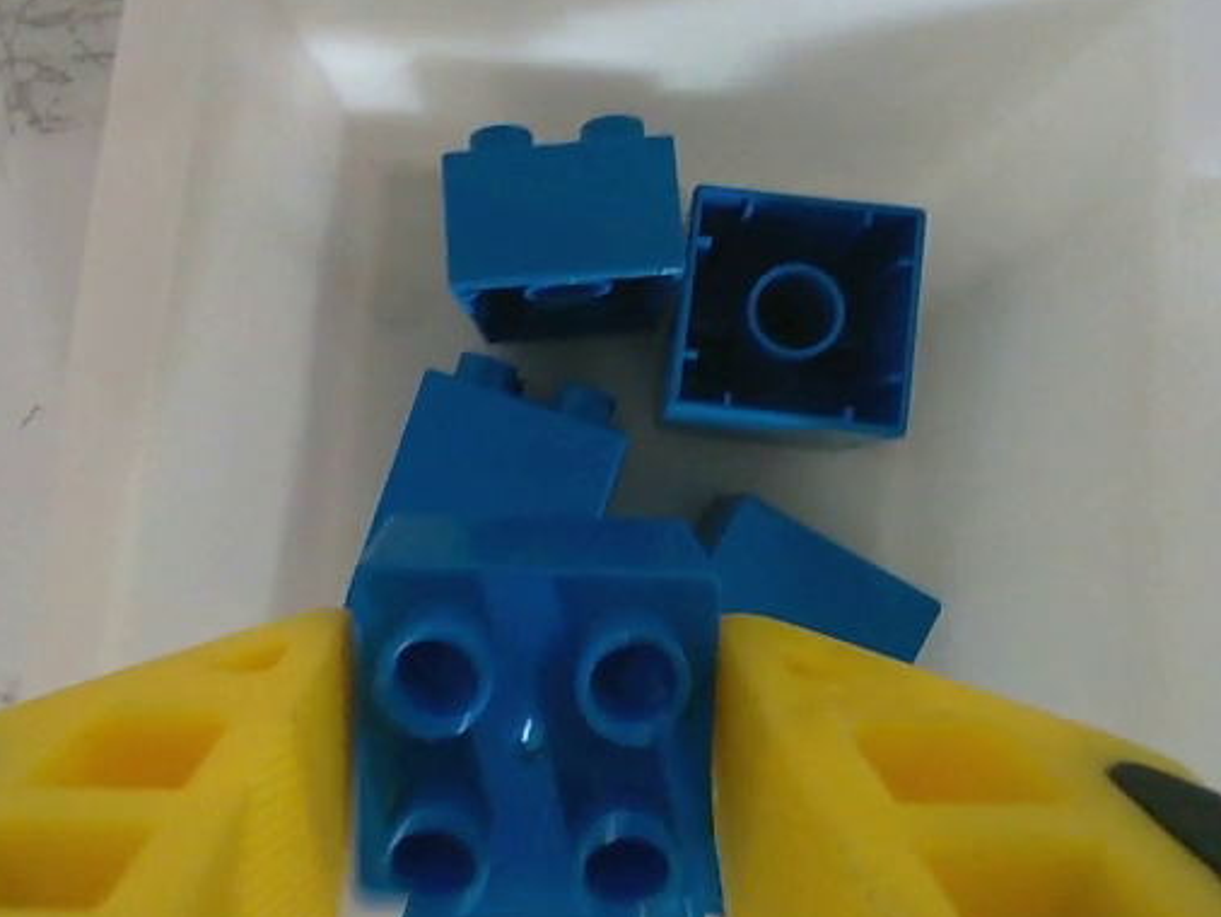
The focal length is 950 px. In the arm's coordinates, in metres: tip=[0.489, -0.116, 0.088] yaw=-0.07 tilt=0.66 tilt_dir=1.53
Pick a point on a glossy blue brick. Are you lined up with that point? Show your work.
Glossy blue brick: at (529, 771)
Where the gripper would land, going straight down: (534, 661)
Gap right in the image ≈ 0.000 m
Gap up in the image ≈ -0.007 m
Image right, in the arm's axes = (cos(yaw), sin(yaw)) = (cos(-0.07), sin(-0.07)) = (0.998, -0.070)
Image up, in the arm's axes = (-sin(yaw), cos(yaw)) = (0.070, 0.998)
Move = gap right × image right + gap up × image up = 0.000 × (0.998, -0.070) + (-0.007) × (0.070, 0.998) = (0.000, -0.007) m
Goal = tip + move = (0.489, -0.116) + (0.000, -0.007) = (0.489, -0.123) m
Distance to move = √(0.000² + (-0.007)²) = 0.007 m
Lined up (within 0.02 m)? 0.007 < 0.02, so yes
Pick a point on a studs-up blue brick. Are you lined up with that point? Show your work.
Studs-up blue brick: at (534, 720)
Where the gripper would land, going straight down: (534, 661)
Gap right in the image ≈ 0.001 m
Gap up in the image ≈ -0.003 m
Image right, in the arm's axes = (cos(yaw), sin(yaw)) = (cos(-0.07), sin(-0.07)) = (0.998, -0.070)
Image up, in the arm's axes = (-sin(yaw), cos(yaw)) = (0.070, 0.998)
Move = gap right × image right + gap up × image up = 0.001 × (0.998, -0.070) + (-0.003) × (0.070, 0.998) = (0.001, -0.003) m
Goal = tip + move = (0.489, -0.116) + (0.001, -0.003) = (0.490, -0.119) m
Distance to move = √(0.001² + (-0.003)²) = 0.003 m
Lined up (within 0.02 m)? 0.003 < 0.02, so yes
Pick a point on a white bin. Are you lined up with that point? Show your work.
White bin: at (170, 155)
Where the gripper would land, going straight down: (534, 661)
Gap right in the image ≈ -0.040 m
Gap up in the image ≈ 0.052 m
Image right, in the arm's axes = (cos(yaw), sin(yaw)) = (cos(-0.07), sin(-0.07)) = (0.998, -0.070)
Image up, in the arm's axes = (-sin(yaw), cos(yaw)) = (0.070, 0.998)
Move = gap right × image right + gap up × image up = -0.040 × (0.998, -0.070) + 0.052 × (0.070, 0.998) = (-0.036, 0.055) m
Goal = tip + move = (0.489, -0.116) + (-0.036, 0.055) = (0.453, -0.061) m
Distance to move = √((-0.036)² + 0.055²) = 0.066 m
Lined up (within 0.02 m)? 0.066 ≥ 0.02, so no
